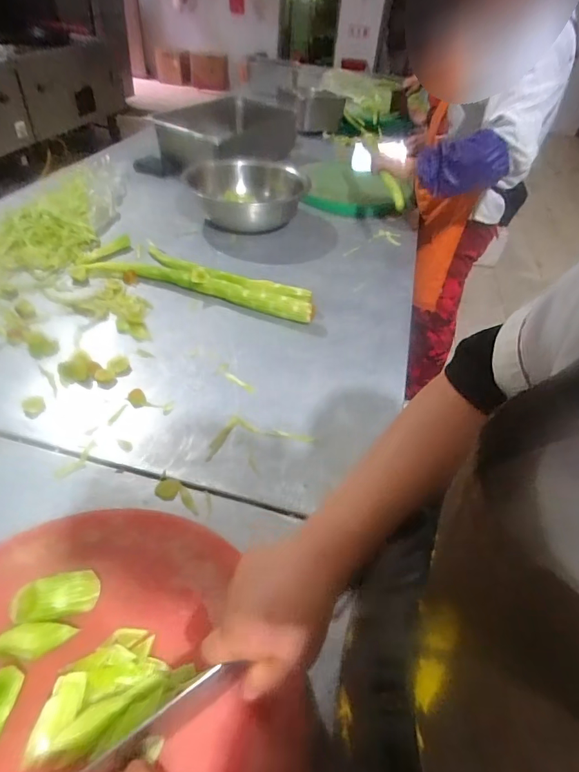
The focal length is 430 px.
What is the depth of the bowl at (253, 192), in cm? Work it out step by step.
Endpoints: (183, 181), (309, 181)
Physical size ≈ 35.5 cm
Size in the image = 309 - 183 = 126 px
Depth = focal length × physical size / size in the image = 430 × 35.5 / 126 = 121.2 cm
